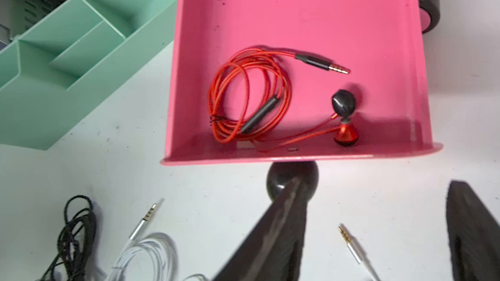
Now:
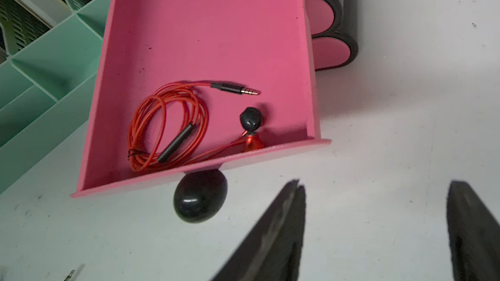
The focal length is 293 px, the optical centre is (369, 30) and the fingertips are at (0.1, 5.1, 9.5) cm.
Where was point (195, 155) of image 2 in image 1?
[281, 132]
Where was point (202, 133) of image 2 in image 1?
[285, 107]
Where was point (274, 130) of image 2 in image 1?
[367, 117]
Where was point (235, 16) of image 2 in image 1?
out of view
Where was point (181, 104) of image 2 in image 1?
[262, 72]
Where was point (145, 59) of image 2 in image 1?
[220, 15]
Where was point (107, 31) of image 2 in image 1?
out of view
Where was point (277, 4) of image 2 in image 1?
out of view
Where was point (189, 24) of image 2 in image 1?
out of view
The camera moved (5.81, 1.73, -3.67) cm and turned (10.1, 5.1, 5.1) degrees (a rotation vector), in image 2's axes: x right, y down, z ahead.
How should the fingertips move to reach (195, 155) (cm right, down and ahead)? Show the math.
Match in image 1: (281, 132)
Lens distortion: small
Without the rotation = (281, 132) rotated by (-10.1, -5.1, -5.1) degrees = (256, 209)
Shift in x = 256 - 195 = 61 px
Pixels from centre = 256 - 369 = -113 px
Depth = (focal length * move right - pixels from centre * move ahead) / shift = (293 * 5.81 - (-113) * (-3.67)) / 61 = (1702.33 - 414.71) / 61 = 1287.62 / 61 = 21.1 cm
Right of the camera ~ -12.6 cm
Down from the camera ~ 8.4 cm
From the fingertips = (right, down, depth) - fingertips = (-12.6, 8.4, 21.1) - (0.1, 5.1, 9.5) = (-12.7, 3.3, 11.6) cm
Would the fingertips close on that exact spot? no
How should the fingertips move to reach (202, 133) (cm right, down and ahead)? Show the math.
Match in image 1: (285, 107)
Lens distortion: small
Without the rotation = (285, 107) rotated by (-10.1, -5.1, -5.1) degrees = (259, 178)
Shift in x = 259 - 202 = 57 px
Pixels from centre = 259 - 369 = -110 px
Depth = (focal length * move right - pixels from centre * move ahead) / shift = (293 * 5.81 - (-110) * (-3.67)) / 57 = (1702.33 - 403.7) / 57 = 1298.63 / 57 = 22.8 cm
Right of the camera ~ -13.1 cm
Down from the camera ~ 7.5 cm
From the fingertips = (right, down, depth) - fingertips = (-13.1, 7.5, 22.8) - (0.1, 5.1, 9.5) = (-13.2, 2.4, 13.3) cm
Would the fingertips close on that exact spot? no
